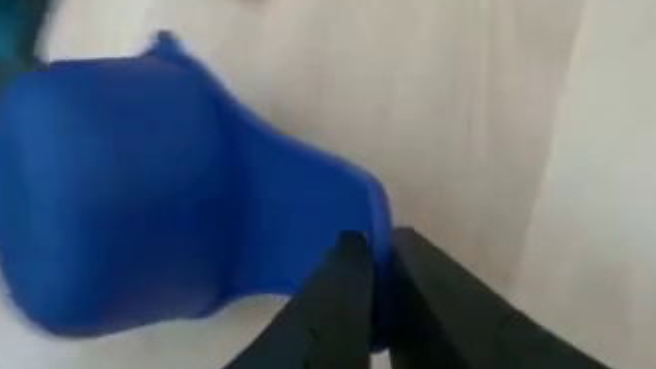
### What's the distance to point 510,72 from the camera position in millimeters? Number only.
169

### If I'm looking through this camera, how far away is point 549,34 in millimeters? Number only.
166

### I'd like the distance from the camera to point 591,195. [millimeters] Number only.
158

### does point 157,203 exceed 70 mm in distance from the camera
True or false?
True

### Estimate how far point 591,195 lies from point 549,34 in the physical scene. [millimeters] Number only.
43

